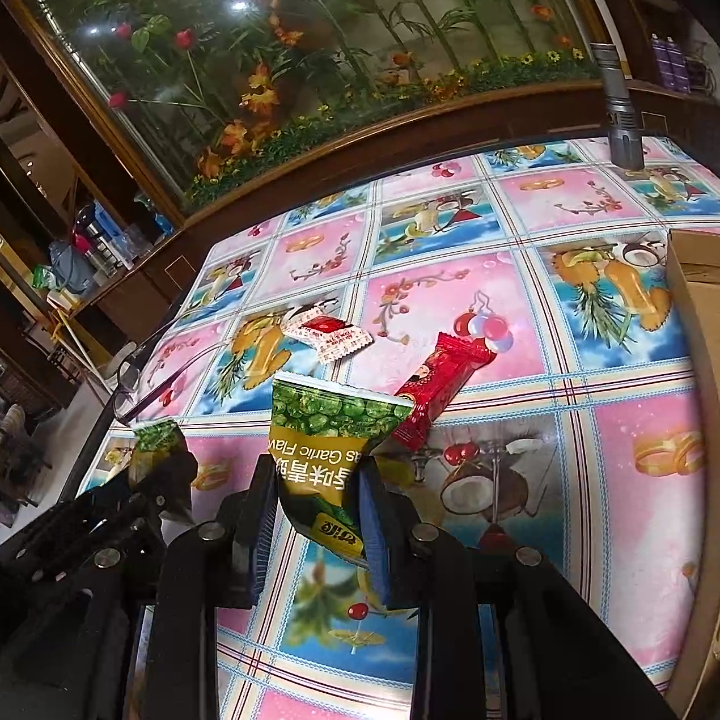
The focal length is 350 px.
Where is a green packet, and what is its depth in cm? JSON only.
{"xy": [325, 427], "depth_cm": 11.9}
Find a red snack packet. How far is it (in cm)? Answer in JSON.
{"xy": [454, 358], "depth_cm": 17.9}
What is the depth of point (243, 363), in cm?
30.3
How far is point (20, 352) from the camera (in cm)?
252.0
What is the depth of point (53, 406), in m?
2.876
